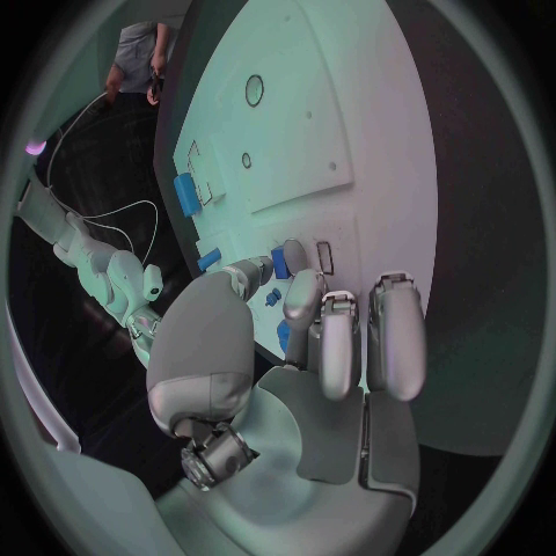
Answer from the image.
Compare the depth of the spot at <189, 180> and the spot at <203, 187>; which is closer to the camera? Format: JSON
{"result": "spot at <203, 187>"}
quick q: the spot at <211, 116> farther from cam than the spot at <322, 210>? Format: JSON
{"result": true}
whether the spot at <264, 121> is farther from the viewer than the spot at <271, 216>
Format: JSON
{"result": false}
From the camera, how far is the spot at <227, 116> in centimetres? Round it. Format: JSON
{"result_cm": 12}
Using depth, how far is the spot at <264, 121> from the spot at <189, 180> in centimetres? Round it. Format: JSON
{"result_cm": 18}
